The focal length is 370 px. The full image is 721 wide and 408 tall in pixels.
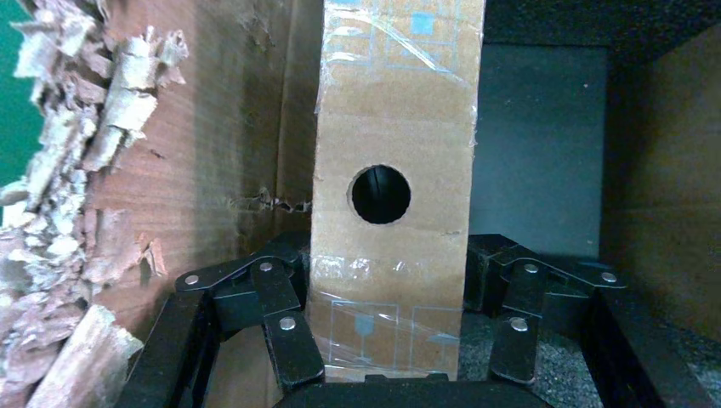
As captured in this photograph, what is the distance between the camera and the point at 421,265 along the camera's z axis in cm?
12.4

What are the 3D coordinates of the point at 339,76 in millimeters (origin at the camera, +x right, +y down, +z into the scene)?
(-7, -44, 123)

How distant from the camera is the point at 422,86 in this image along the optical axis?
12.2 centimetres

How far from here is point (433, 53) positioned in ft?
0.400

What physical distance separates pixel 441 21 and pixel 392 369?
0.117 metres

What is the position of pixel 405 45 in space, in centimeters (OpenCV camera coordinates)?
(1.4, -5.4, 12.2)

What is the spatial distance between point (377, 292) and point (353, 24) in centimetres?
9.0

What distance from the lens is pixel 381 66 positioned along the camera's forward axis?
0.122 meters

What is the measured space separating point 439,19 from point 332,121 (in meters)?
0.049

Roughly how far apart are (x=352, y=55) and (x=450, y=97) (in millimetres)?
35

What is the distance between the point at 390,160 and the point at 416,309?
0.167 ft

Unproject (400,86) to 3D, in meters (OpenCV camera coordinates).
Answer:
(0.013, -0.041, 0.123)

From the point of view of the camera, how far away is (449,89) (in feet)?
0.401

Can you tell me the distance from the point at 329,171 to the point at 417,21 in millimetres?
57

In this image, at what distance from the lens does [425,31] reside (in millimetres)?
122

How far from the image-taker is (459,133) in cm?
12.3

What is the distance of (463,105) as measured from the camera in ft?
0.401

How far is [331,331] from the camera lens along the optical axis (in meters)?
0.125
